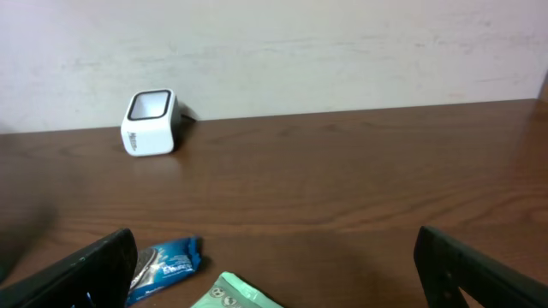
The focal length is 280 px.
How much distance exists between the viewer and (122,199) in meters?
0.402

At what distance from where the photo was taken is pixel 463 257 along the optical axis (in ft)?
0.240

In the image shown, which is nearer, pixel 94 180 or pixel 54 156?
pixel 94 180

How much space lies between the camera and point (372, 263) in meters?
0.281

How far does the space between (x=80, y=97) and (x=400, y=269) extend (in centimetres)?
68.2

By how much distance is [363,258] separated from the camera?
287 mm

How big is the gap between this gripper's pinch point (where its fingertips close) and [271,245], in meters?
0.227

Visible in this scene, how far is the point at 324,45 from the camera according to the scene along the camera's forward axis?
55.2cm

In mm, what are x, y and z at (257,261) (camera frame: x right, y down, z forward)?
(-15, 115, 294)

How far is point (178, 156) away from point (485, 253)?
17.92 inches

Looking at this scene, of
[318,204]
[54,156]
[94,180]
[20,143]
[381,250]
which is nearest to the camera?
[381,250]

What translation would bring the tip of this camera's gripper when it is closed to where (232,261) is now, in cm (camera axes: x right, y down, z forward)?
(-4.2, 8.1, 20.1)

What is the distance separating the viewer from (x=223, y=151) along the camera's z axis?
503mm

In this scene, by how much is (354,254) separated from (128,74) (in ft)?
1.817

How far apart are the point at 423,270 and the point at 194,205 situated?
12.94 inches

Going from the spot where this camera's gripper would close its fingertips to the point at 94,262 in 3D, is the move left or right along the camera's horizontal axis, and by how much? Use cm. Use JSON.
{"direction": "left", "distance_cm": 4.7}

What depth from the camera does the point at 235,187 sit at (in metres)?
0.407

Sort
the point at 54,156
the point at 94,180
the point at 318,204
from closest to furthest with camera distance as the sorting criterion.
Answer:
the point at 318,204 → the point at 94,180 → the point at 54,156

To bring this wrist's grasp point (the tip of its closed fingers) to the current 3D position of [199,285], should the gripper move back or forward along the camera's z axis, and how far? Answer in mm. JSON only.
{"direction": "forward", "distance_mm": 179}

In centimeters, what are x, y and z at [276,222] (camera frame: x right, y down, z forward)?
(0.7, 8.5, 34.2)

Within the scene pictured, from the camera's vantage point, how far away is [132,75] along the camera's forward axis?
581 mm

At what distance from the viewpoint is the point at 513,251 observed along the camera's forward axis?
282 millimetres

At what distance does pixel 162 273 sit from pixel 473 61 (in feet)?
2.228

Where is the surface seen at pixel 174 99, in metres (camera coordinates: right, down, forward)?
(-0.186, -0.101, 0.529)

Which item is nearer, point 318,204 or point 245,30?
point 318,204

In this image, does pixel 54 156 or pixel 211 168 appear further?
pixel 54 156

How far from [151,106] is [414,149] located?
474mm
